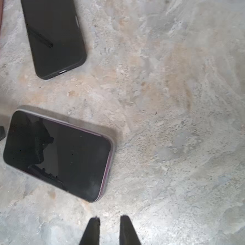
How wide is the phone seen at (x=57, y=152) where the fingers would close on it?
0.075 m
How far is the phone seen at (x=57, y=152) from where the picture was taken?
0.234 m
